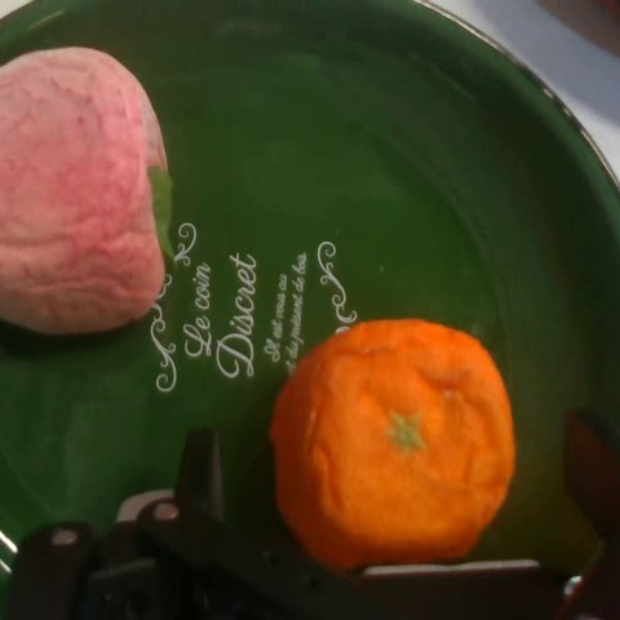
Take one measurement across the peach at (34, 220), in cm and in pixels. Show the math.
Physical size ≈ 7.0 cm
Edges: (12, 61), (51, 333)
Size in the image = sqrt((51 - 12)^2 + (333 - 61)^2) = 275 px
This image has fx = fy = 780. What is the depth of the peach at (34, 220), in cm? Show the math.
Distance from the camera = focal length * physical size / size in the image = 780 * 7.0 / 275 = 19.9 cm
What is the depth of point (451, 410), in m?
0.182
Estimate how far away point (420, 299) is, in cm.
23.9
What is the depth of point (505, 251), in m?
0.239
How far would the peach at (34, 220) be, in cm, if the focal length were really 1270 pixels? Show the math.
Distance from the camera = focal length * physical size / size in the image = 1270 * 7.0 / 275 = 32.3 cm
